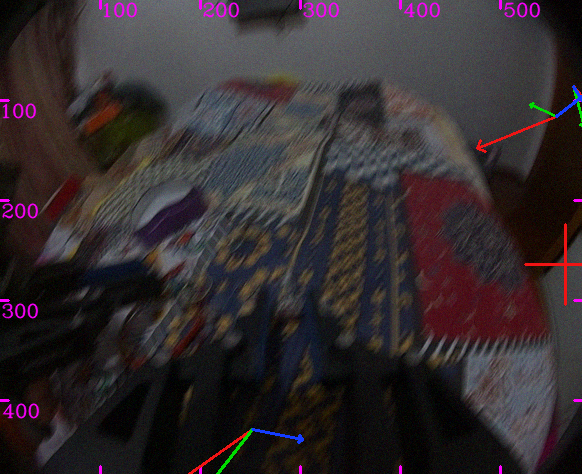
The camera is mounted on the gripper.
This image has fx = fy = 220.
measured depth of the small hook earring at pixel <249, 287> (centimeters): 13.8
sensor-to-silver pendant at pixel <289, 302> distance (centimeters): 12.0
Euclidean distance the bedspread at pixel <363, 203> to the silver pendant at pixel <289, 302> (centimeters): 13.0
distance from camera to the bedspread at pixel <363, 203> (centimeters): 20.2
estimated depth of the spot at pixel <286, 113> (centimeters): 54.1
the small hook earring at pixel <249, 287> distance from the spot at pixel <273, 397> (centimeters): 7.1
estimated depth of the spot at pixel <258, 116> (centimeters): 50.8
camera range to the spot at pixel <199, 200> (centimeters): 24.6
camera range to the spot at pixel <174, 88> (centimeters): 119.8
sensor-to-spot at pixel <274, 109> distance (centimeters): 54.6
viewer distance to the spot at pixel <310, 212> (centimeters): 18.7
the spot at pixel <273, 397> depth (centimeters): 8.1
